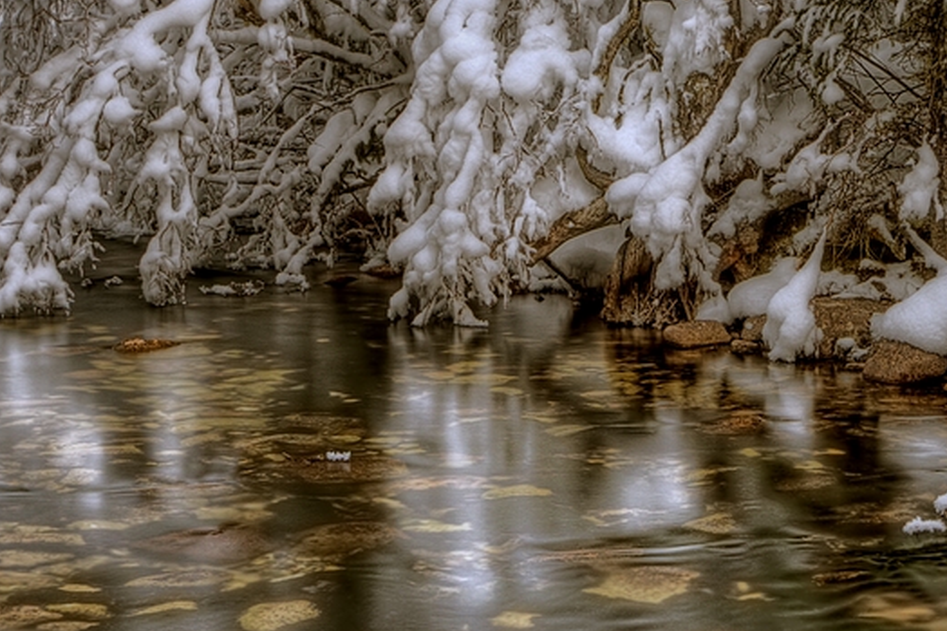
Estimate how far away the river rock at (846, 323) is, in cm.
748.4
